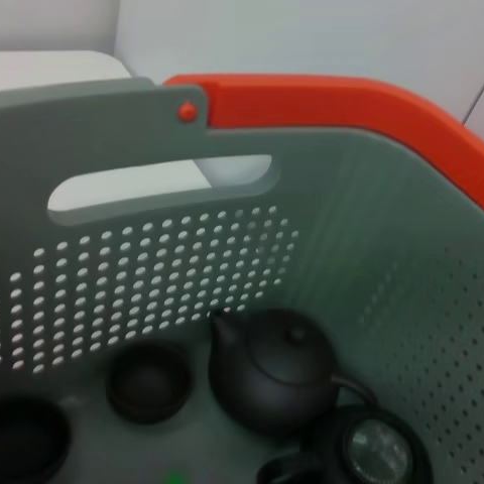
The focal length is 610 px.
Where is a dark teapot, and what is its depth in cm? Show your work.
Pixel: (275, 378)
Edges: (290, 310), (293, 432)
Apparent span = sqrt((293 - 290)^2 + (432 - 310)^2) = 122 px
Actual span: about 7.1 cm
Depth = focal length * actual span / apparent span = 610 * 7.1 / 122 = 35.5 cm
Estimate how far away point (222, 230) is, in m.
0.329
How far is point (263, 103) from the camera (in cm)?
28.2
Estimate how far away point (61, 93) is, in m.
0.227
